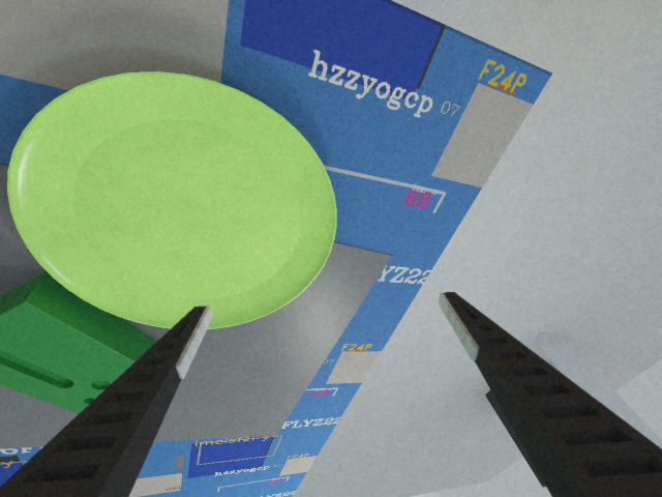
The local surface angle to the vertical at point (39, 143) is 63 deg.
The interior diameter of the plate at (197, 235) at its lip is 197 mm.
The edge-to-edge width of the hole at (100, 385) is 14 mm.
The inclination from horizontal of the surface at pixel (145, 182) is 0 deg.
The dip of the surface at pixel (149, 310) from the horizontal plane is 23 deg.
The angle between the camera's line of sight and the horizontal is 50 deg.
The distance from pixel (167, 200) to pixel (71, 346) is 135 mm.
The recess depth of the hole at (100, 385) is 4 mm.
